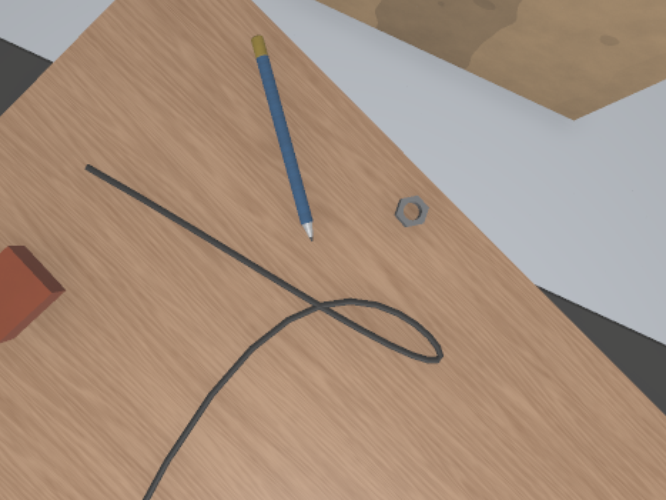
Relative to the camera, the spot at pixel (324, 450) sits at a depth of 15.4 inches.
The estimated depth of the nut @ (419, 206) from the camera is 15.2 inches.
The depth of the pen @ (283, 133) is 14.9 inches.
The straight-line distance between the spot at pixel (119, 383) and the nut @ (419, 206) is 9.4 inches.
The actual distance between the block @ (9, 293) and the pen @ (283, 133) is close to 8.1 inches.
The camera depth at the block @ (9, 293) is 14.1 inches.
